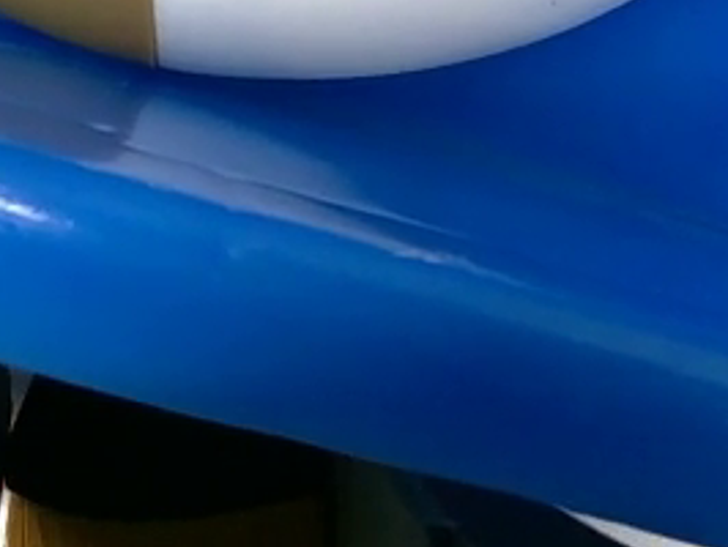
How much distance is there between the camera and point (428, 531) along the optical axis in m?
0.087

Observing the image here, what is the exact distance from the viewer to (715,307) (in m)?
0.080

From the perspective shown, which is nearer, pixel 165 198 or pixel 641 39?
pixel 165 198

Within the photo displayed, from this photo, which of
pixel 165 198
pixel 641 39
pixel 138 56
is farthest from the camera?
pixel 641 39

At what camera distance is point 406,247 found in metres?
0.065

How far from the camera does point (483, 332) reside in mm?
65

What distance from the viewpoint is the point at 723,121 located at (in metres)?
0.146

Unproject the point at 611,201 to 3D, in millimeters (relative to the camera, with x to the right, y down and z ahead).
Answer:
(31, -9, 142)

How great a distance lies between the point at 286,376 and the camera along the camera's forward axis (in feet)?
0.207

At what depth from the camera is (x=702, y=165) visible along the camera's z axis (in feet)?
0.481

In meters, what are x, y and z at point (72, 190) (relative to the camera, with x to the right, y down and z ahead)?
(-0.016, -0.005, 0.059)

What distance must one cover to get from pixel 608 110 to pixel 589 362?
0.272ft

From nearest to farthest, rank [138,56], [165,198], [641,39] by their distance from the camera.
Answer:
1. [165,198]
2. [138,56]
3. [641,39]

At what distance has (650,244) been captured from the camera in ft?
0.349

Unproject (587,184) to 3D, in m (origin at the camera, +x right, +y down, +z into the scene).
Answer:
(0.028, -0.012, 0.143)

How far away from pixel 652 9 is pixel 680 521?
0.087 metres

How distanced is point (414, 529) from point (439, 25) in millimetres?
57

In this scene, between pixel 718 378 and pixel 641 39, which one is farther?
pixel 641 39

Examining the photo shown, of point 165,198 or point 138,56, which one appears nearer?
point 165,198

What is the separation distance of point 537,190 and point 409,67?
0.022 meters

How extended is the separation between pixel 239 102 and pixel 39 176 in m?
0.065

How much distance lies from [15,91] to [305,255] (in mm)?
31

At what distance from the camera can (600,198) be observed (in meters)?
0.142
